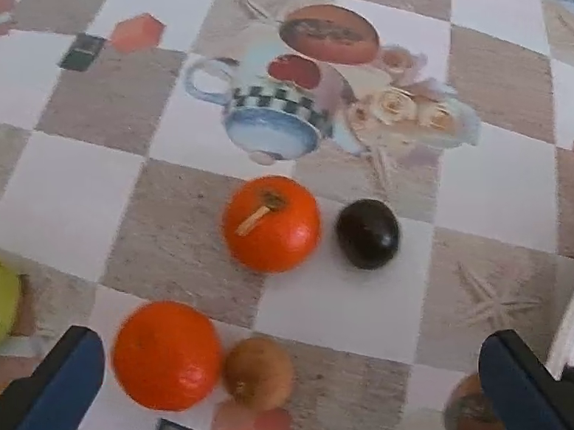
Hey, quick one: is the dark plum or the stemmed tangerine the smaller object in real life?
the dark plum
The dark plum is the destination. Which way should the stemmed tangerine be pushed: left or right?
right
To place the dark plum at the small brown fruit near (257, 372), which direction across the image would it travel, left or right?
left
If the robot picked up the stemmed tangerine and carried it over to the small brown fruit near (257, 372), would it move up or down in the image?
down
